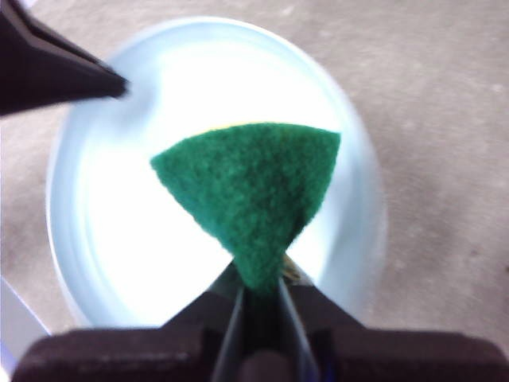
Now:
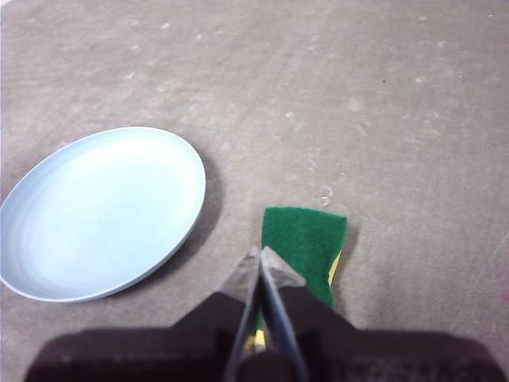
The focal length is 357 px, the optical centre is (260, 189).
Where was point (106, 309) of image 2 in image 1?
hidden
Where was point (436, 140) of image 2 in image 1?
out of view
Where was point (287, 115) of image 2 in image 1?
[496, 89]
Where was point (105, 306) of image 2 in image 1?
hidden
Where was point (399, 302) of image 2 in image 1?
out of view
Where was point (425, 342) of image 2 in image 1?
on the gripper
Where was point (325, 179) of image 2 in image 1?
out of view
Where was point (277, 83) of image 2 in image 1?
[483, 37]
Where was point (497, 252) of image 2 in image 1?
out of view
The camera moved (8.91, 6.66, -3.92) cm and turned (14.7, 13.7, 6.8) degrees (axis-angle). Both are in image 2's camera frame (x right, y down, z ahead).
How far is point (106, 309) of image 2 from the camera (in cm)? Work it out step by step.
Match in image 1: hidden, so can't triangulate
Depth ≈ 29.4 cm
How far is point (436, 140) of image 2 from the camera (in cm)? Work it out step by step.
Match in image 1: out of view, so can't triangulate
Depth ≈ 36.1 cm
